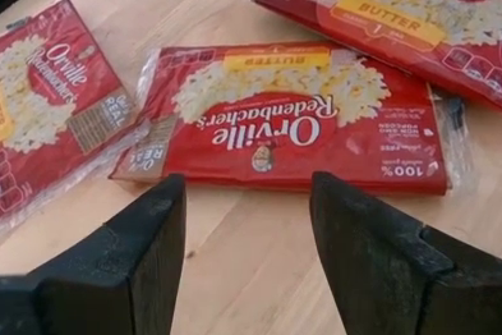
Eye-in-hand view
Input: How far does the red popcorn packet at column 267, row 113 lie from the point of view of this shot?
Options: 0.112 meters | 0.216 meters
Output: 0.216 meters
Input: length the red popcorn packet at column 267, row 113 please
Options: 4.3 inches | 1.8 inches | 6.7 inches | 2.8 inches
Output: 6.7 inches
